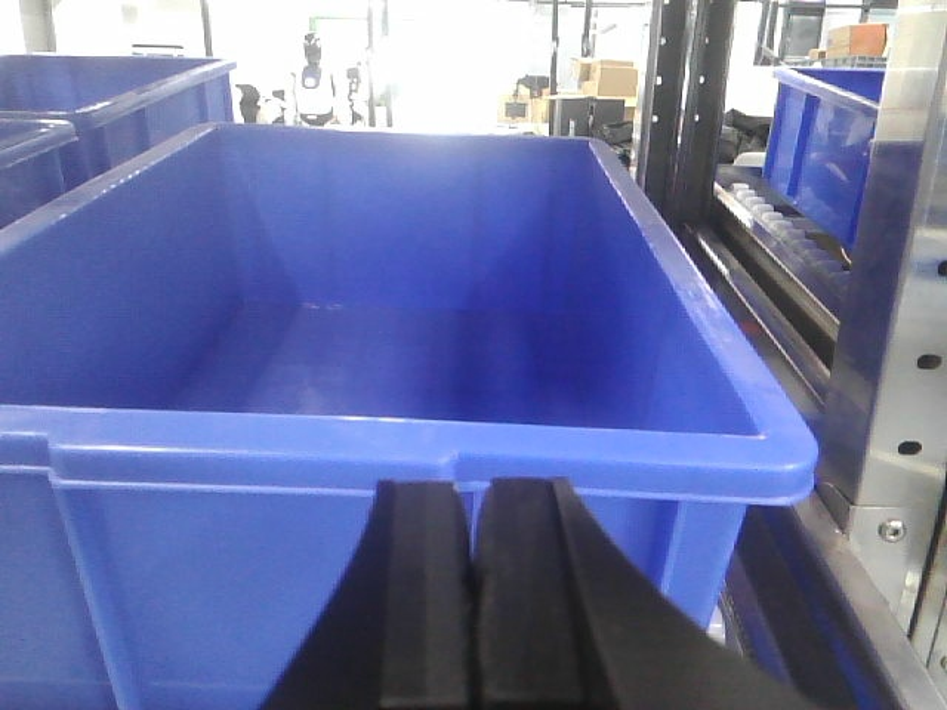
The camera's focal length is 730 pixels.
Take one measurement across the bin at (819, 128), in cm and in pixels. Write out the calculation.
Physical size ≈ 21.4 cm
Opposite edges: (805, 215), (830, 70)
Size in the image = √((830 - 805)² + (215 - 70)²) = 147 px
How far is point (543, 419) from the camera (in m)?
0.543
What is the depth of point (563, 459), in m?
0.229
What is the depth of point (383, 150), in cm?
65.0
